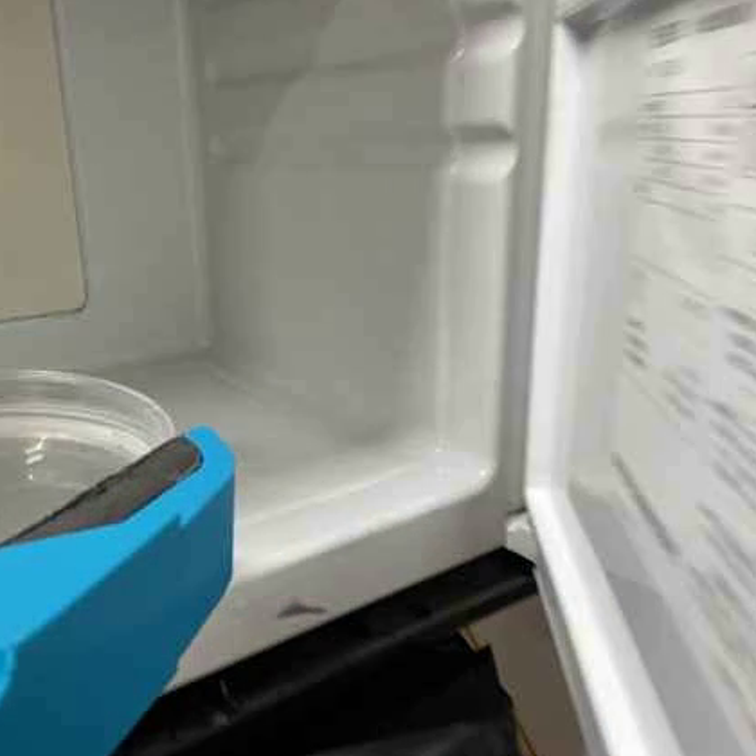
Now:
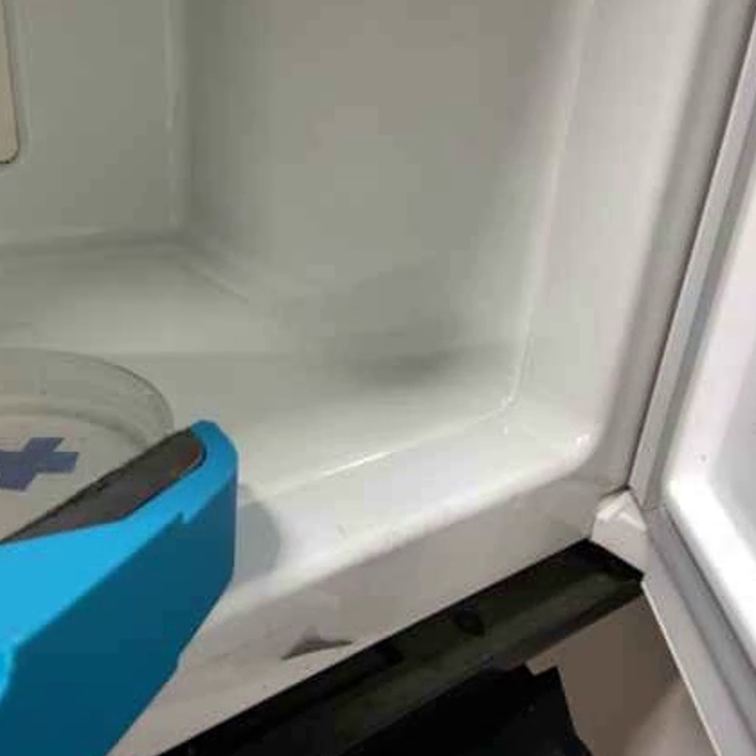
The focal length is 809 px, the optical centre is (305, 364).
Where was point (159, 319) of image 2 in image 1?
[193, 414]
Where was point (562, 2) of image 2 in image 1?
[435, 191]
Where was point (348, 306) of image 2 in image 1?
[329, 396]
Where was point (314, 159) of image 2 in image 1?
[298, 292]
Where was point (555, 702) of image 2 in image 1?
[486, 666]
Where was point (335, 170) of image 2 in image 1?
[313, 299]
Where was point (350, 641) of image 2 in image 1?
[325, 610]
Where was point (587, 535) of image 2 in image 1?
[502, 543]
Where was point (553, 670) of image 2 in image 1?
[487, 649]
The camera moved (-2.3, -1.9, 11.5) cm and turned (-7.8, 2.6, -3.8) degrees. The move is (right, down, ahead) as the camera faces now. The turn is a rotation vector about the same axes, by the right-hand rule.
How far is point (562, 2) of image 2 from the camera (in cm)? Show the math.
Same point in image 1: (435, 191)
Lens distortion: small
Without the rotation = (435, 191) rotated by (7.8, -2.6, 3.8) degrees = (417, 82)
Disparity in x = 417 − 562 = -145 px
Pixels from centre = 417 − 305 = 112 px
Depth = (focal length × move right − pixels from centre × move ahead) ÷ disparity = (809 × (-2.3) − 112 × 11.5) ÷ (-145) = (-1860.7 − 1288) ÷ (-145) = -3148.7 ÷ (-145) = 21.7 cm
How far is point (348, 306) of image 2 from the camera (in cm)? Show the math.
Same point in image 1: (329, 396)
Lens distortion: small
Without the rotation = (329, 396) rotated by (7.8, -2.6, 3.8) degrees = (294, 286)
Disparity in x = 294 − 348 = -54 px
Pixels from centre = 294 − 305 = -11 px
Depth = (focal length × move right − pixels from centre × move ahead) ÷ disparity = (809 × (-2.3) − (-11) × 11.5) ÷ (-54) = (-1860.7 − (-126.5)) ÷ (-54) = -1734.2 ÷ (-54) = 32.1 cm
